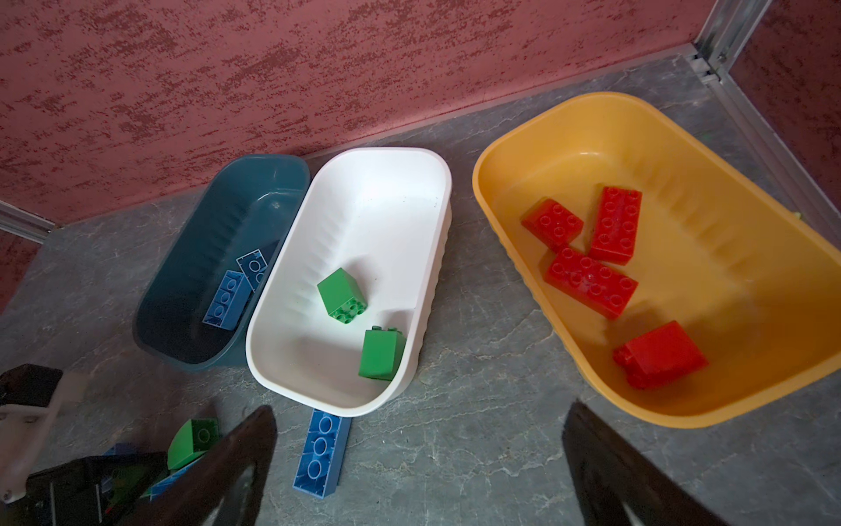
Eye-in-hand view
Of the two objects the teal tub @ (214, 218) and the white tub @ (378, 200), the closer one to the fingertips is the white tub.
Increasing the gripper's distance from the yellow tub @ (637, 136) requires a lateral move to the left.
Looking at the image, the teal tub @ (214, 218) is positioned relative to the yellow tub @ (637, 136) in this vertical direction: down.
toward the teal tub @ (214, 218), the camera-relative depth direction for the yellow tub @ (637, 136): farther
